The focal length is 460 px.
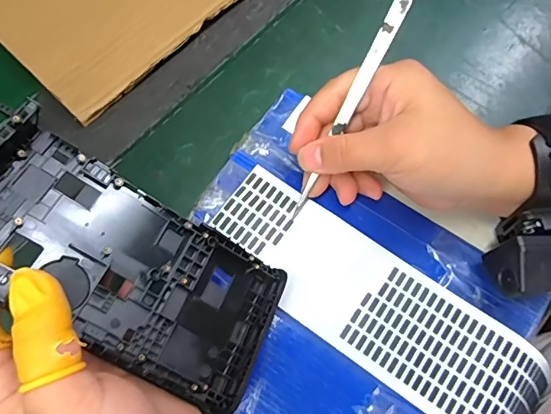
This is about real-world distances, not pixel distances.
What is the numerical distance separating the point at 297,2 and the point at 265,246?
19.2 centimetres

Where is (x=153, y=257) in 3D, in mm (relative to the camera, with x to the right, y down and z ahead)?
(-58, 24, 214)

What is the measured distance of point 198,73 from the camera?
32.2 centimetres

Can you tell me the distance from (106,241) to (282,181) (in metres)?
0.119

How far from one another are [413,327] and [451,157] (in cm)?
10.0

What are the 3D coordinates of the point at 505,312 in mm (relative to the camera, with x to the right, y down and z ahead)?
(134, 62, 266)

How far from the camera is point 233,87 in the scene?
32.0 centimetres

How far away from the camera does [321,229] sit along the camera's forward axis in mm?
278

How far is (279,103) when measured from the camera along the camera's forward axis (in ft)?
1.014

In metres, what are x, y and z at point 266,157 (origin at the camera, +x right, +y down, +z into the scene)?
(-0.006, -0.032, 0.293)

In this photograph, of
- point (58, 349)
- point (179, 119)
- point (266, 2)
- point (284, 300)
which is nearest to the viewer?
point (58, 349)

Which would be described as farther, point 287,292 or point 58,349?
point 287,292

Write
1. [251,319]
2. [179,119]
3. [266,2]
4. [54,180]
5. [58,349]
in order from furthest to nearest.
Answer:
1. [266,2]
2. [179,119]
3. [251,319]
4. [54,180]
5. [58,349]

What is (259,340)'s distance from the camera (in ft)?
0.704

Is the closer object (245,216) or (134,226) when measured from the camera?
(134,226)

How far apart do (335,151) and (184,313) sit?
114 millimetres

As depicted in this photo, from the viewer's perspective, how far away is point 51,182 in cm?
20.5

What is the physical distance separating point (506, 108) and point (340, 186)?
0.481ft

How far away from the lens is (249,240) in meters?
0.273

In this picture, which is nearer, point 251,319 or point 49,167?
point 49,167

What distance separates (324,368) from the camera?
0.255 m

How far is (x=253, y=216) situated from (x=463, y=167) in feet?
0.398

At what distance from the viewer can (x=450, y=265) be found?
276mm
